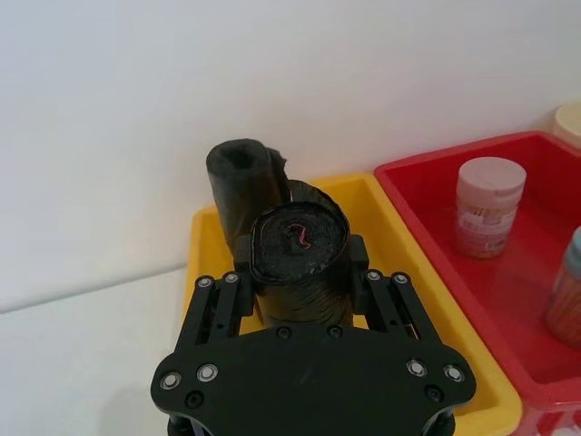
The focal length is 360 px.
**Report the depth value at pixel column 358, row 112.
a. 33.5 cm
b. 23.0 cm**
a. 33.5 cm

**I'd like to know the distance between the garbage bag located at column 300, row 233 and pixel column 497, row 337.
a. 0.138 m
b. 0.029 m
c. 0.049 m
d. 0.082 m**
a. 0.138 m

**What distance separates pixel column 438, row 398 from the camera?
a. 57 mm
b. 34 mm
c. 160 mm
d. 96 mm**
d. 96 mm

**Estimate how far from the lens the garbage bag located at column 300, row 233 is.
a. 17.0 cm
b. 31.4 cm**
a. 17.0 cm

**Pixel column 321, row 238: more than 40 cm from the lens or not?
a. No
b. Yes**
a. No

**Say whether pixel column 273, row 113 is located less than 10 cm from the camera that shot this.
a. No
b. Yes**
a. No

